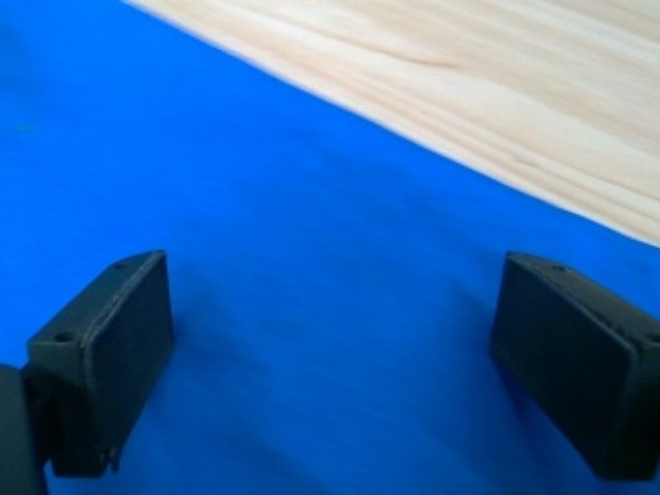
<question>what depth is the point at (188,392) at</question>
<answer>around 3.2 inches</answer>
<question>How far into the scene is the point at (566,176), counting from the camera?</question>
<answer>around 5.3 inches</answer>
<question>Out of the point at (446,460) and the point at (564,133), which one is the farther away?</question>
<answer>the point at (564,133)</answer>
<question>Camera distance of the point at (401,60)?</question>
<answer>around 6.1 inches</answer>
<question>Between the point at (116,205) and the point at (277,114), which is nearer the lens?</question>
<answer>the point at (116,205)</answer>
